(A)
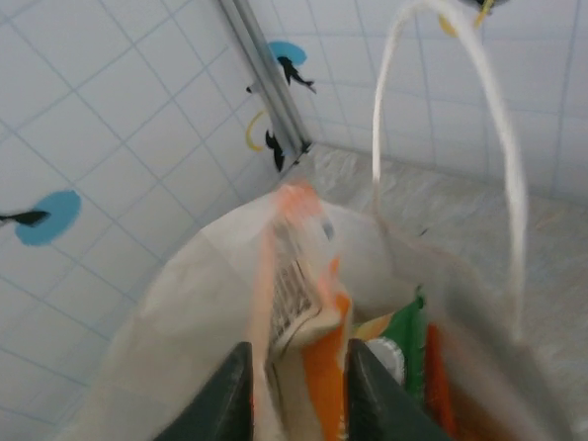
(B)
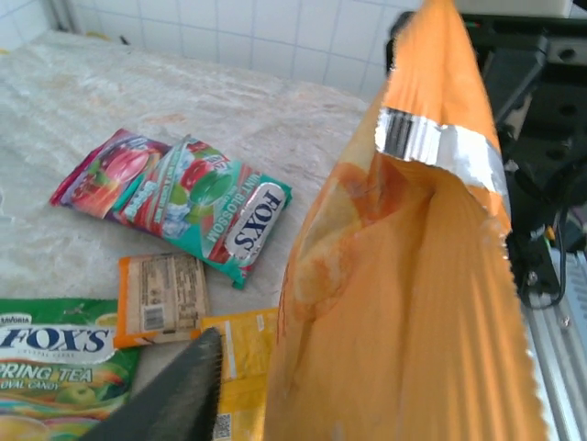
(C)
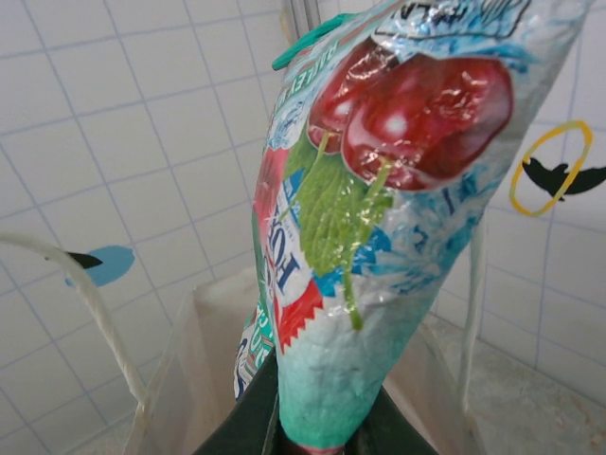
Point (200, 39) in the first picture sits 54.4 centimetres from the camera.
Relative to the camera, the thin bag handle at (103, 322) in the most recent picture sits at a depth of 50.0 centimetres.
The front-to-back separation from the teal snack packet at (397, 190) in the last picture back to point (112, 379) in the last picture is 47.3 centimetres.
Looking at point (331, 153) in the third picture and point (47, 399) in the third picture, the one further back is point (47, 399) in the third picture.
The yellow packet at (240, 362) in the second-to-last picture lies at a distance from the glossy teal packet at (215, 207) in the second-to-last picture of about 15.2 centimetres.
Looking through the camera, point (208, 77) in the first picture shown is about 57.1 centimetres away.
